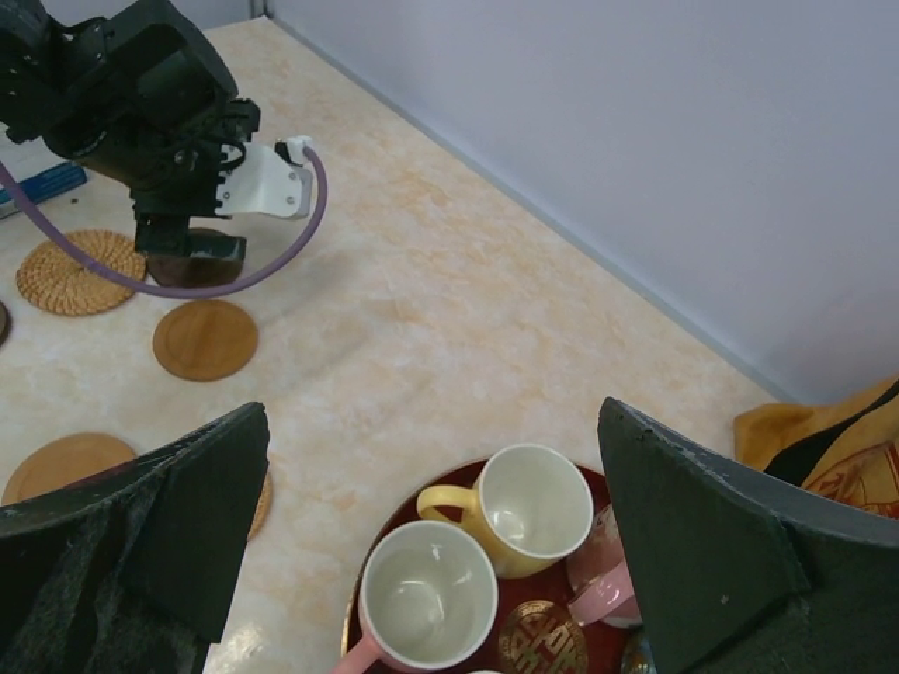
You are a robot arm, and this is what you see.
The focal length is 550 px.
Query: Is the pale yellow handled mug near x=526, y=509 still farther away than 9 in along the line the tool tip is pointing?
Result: No.
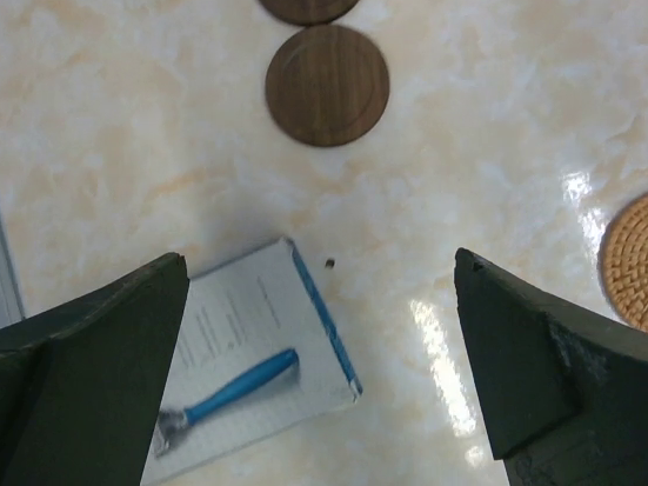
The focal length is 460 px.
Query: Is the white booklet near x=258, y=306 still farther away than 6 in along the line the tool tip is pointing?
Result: No.
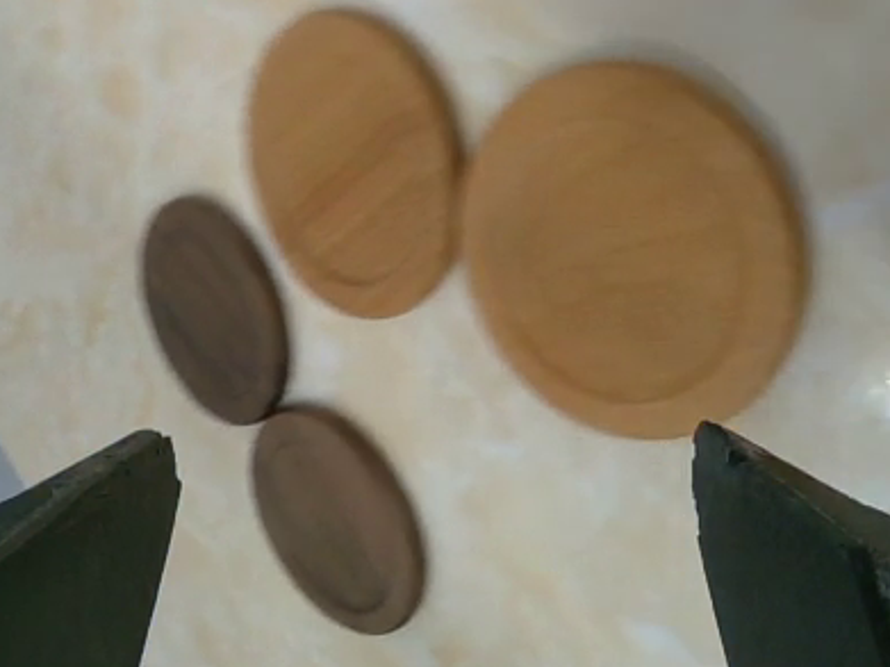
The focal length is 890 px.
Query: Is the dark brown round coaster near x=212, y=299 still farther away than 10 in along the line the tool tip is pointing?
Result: No.
